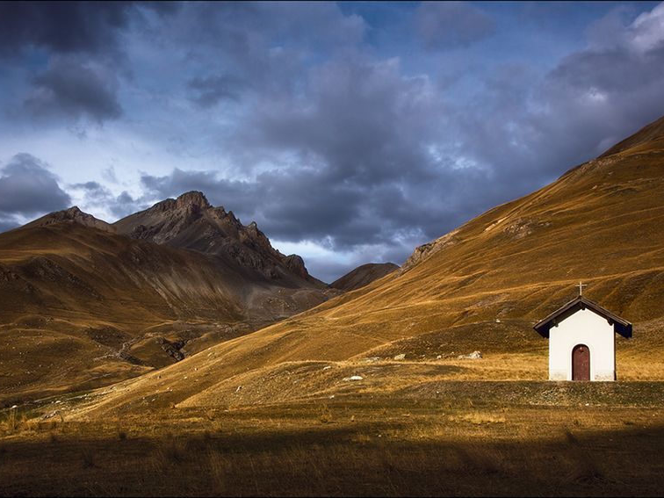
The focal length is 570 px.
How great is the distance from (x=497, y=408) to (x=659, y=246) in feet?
173

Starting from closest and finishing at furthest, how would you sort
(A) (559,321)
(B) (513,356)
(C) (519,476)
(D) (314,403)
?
1. (C) (519,476)
2. (D) (314,403)
3. (A) (559,321)
4. (B) (513,356)

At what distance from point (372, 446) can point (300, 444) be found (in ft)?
7.66

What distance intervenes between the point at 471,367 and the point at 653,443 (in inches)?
1084

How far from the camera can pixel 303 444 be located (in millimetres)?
18529

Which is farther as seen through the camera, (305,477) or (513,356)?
(513,356)

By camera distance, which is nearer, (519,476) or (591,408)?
(519,476)

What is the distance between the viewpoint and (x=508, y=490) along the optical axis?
12.9 meters

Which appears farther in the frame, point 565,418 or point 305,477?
point 565,418

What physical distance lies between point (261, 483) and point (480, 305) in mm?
69653

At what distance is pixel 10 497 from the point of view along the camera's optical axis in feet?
36.4

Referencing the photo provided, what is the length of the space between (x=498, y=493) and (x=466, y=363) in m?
37.8

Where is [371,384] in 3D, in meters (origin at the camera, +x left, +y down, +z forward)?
(-2.81, 9.89, 41.99)

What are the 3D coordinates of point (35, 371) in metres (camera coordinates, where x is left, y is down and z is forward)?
(37.39, 15.53, 69.29)

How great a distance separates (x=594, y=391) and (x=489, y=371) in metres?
10.7

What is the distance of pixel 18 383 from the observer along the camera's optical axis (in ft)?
193

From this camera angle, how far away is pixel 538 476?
14.1 meters

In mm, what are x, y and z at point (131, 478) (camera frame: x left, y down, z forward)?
(4749, 5425, 13160)

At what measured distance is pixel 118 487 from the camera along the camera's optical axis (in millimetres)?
12246

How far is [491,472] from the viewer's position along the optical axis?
47.5 ft

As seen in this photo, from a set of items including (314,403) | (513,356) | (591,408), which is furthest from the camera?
(513,356)

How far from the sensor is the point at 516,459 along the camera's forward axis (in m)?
16.0

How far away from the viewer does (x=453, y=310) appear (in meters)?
81.2
